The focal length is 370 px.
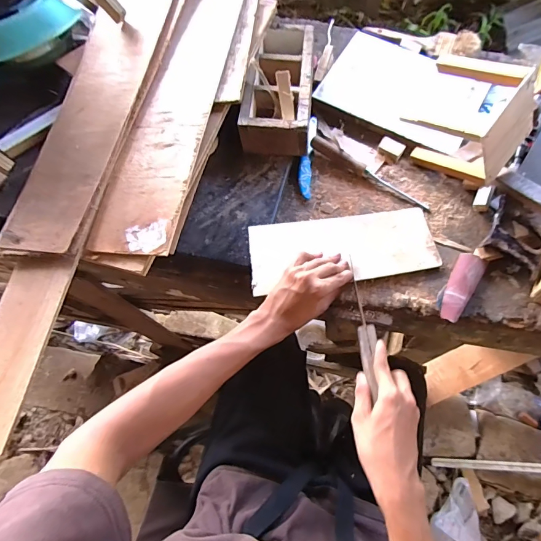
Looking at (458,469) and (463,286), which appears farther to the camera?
(458,469)

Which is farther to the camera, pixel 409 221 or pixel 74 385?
pixel 74 385

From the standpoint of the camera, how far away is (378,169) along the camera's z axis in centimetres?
63.2

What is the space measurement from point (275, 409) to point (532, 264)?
1.635ft

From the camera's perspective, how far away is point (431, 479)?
3.259 feet

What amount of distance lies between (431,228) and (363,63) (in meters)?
0.370

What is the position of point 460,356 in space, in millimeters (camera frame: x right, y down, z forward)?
(591, 269, 1037)

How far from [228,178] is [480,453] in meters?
1.076

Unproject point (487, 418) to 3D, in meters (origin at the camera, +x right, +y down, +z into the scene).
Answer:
(0.697, 0.476, 1.041)

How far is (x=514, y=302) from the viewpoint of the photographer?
498 millimetres

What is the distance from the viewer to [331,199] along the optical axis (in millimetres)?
622

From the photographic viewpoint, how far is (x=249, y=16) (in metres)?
0.688

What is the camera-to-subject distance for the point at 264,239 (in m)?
0.575

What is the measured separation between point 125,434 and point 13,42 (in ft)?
2.273

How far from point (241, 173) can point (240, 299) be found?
0.213 meters

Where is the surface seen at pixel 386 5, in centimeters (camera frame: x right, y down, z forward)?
(72.8, -158.9, 224.7)

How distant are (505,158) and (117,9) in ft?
2.223

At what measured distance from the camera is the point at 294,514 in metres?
0.480

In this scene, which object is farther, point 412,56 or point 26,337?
point 412,56

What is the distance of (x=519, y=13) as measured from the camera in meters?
1.869

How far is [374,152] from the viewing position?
648mm

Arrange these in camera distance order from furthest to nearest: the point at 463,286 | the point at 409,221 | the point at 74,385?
1. the point at 74,385
2. the point at 409,221
3. the point at 463,286

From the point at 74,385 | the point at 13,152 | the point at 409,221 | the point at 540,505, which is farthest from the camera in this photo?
the point at 74,385
